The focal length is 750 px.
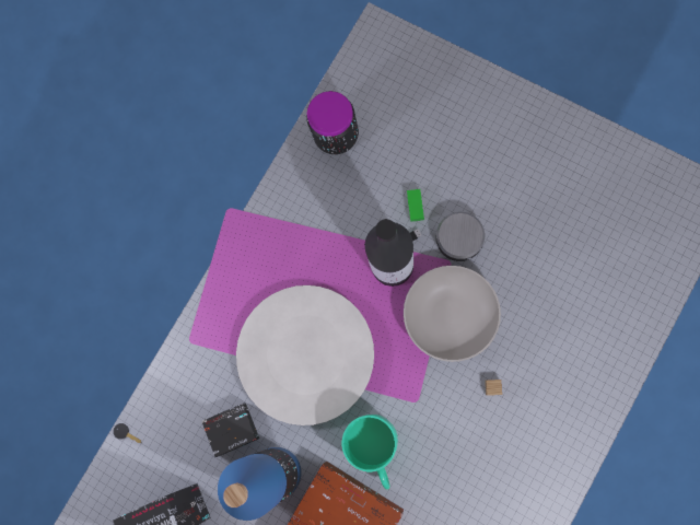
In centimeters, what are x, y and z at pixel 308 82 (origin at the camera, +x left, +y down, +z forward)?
(12.5, -54.8, 229.5)

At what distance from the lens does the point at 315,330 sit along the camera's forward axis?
4.421 ft

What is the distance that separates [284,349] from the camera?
1346mm

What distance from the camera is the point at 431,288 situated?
133.5 cm

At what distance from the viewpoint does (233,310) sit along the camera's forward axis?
137.1 cm

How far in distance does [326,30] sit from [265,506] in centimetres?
164.3

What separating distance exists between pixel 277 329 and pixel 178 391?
209 mm

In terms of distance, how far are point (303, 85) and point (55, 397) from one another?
1.179 m

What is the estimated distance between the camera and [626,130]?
136.9 centimetres

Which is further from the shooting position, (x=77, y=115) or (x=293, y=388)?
(x=77, y=115)

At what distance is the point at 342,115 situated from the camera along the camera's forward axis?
51.36 inches

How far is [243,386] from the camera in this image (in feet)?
4.348

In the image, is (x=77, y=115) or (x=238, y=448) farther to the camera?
(x=77, y=115)

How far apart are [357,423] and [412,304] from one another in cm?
23.0

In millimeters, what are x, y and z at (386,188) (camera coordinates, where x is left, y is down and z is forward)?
(-67, -136, 1388)

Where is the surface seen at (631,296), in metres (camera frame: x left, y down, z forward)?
(-0.492, 0.060, 1.316)

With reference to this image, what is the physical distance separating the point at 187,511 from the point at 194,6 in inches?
66.52

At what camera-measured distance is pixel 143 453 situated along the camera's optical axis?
1341 mm

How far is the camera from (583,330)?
1.313 m

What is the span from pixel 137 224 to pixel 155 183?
0.452 ft
